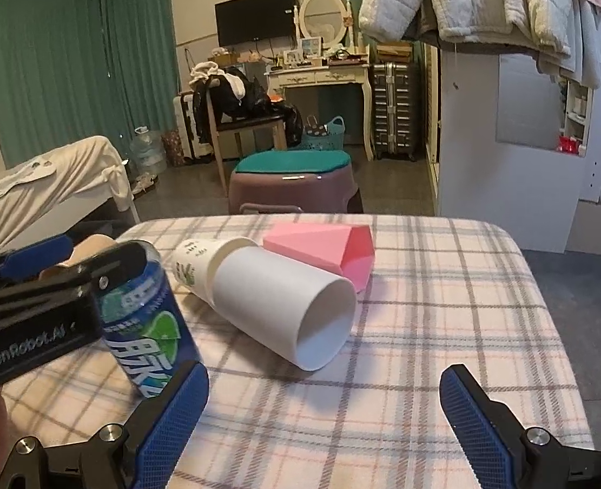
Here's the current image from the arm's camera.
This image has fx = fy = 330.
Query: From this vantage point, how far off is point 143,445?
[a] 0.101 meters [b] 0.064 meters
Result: b
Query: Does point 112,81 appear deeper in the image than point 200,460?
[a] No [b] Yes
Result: b
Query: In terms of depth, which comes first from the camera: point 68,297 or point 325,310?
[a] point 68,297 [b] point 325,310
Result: a
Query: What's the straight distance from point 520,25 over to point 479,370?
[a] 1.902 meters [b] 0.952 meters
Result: b
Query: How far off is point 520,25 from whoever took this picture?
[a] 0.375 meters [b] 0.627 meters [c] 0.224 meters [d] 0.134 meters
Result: b
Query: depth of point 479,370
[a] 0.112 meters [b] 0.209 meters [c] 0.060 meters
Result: b
